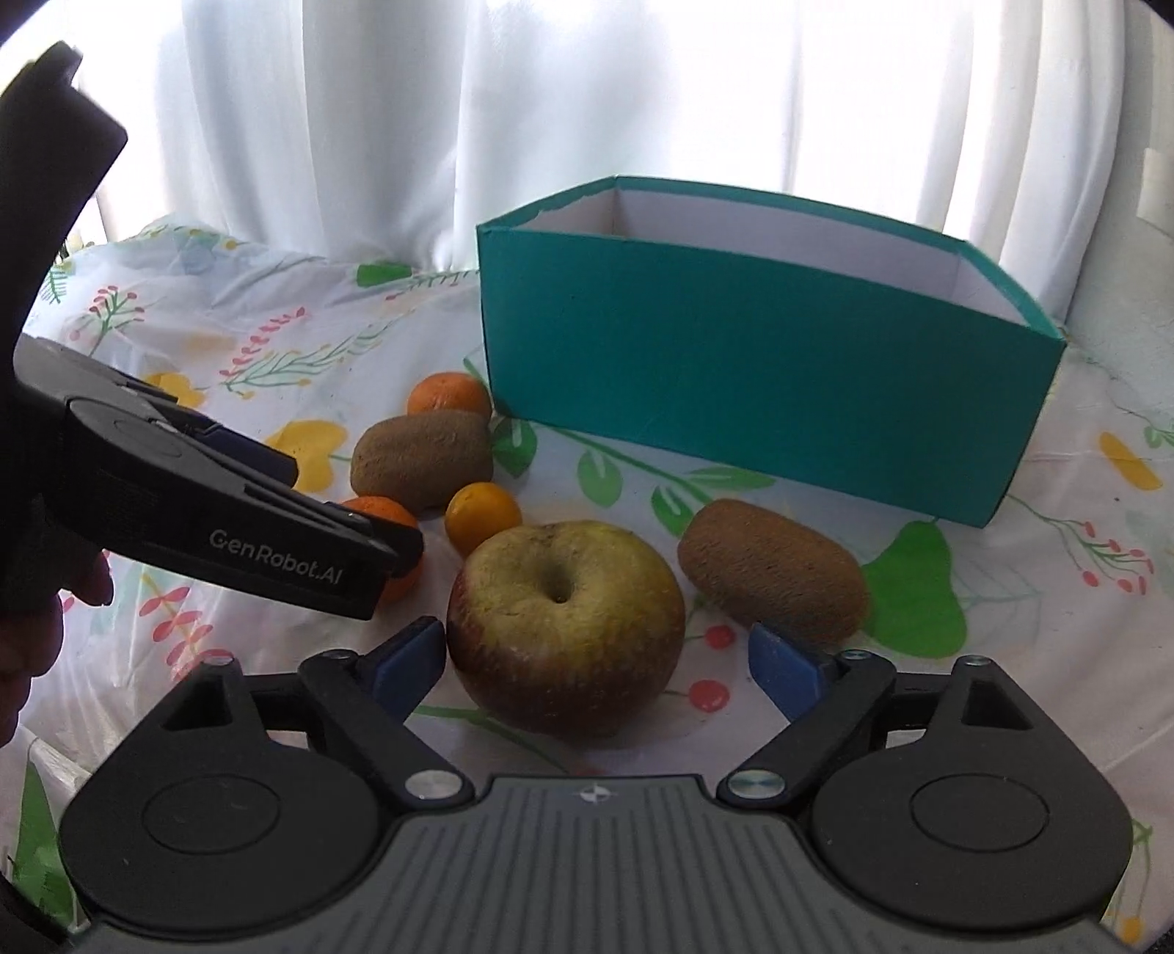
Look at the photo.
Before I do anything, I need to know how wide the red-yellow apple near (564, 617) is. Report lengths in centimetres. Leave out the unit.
5.7

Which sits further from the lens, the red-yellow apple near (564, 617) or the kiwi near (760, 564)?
kiwi

